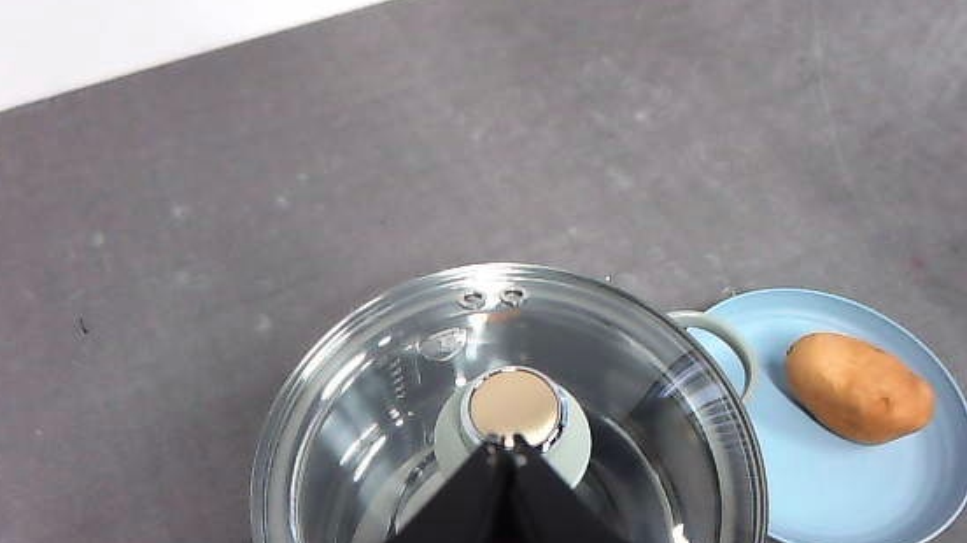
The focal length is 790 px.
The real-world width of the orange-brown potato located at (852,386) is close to 61 millimeters.
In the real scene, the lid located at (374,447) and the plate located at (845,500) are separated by 305 millimeters, point to point.
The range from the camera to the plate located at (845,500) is 515 millimeters.
